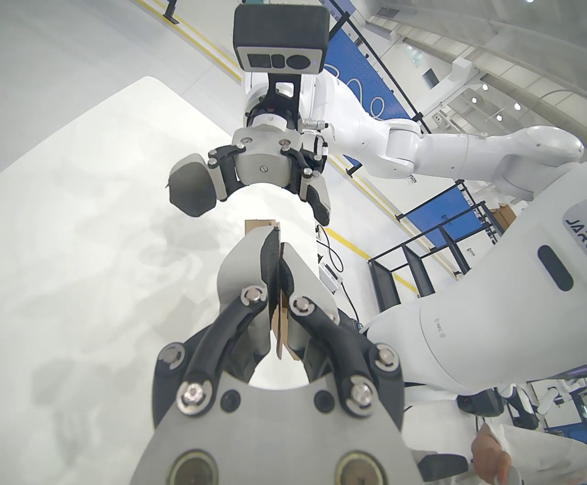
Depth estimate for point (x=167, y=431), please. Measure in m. 0.049 m
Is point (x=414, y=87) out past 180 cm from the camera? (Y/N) Y
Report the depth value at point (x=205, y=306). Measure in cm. 34.3 cm
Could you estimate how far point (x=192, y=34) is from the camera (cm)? 223.9 cm
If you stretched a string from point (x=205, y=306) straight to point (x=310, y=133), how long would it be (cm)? 29.2 cm
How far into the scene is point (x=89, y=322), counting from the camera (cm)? 23.7 cm
